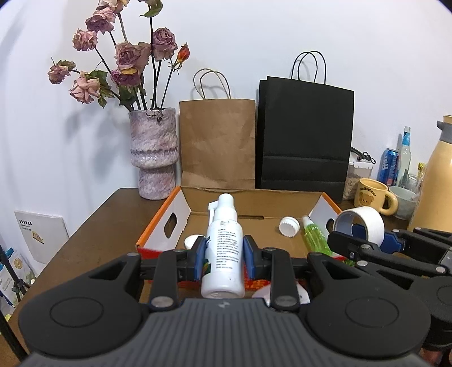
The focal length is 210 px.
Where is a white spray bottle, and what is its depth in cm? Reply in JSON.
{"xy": [223, 258], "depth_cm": 12.7}
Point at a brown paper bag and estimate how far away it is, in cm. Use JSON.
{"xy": [217, 129], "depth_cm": 53.7}
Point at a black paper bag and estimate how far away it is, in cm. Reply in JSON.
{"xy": [305, 120], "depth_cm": 48.1}
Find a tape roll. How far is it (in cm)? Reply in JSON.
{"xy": [372, 222], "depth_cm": 13.5}
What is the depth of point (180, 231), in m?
0.398
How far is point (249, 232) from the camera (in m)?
0.418
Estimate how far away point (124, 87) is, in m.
0.437
